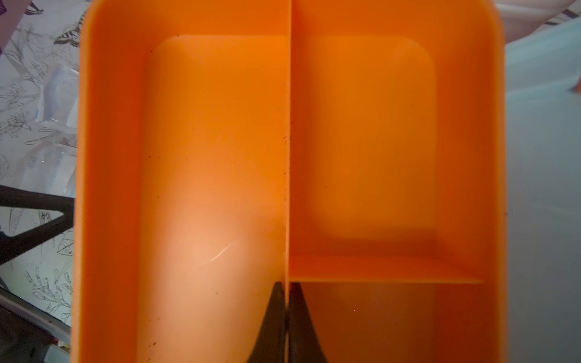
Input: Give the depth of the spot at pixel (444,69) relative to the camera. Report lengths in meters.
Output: Somewhere near 0.093 meters.
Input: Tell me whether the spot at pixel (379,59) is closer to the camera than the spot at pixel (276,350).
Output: no
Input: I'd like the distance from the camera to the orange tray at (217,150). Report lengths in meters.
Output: It's roughly 0.099 meters from the lens.
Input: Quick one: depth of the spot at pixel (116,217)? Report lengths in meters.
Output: Approximately 0.086 meters.
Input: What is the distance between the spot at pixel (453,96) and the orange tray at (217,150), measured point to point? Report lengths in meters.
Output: 0.109 meters
